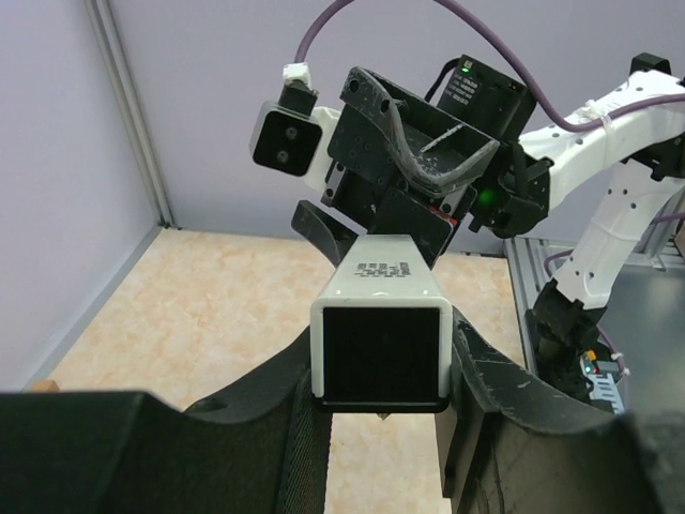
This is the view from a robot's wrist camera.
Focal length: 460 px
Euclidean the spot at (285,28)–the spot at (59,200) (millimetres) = 443
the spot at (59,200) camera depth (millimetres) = 751
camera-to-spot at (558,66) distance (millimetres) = 715
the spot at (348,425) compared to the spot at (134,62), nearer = spot at (348,425)
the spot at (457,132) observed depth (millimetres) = 258
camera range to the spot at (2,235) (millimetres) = 658
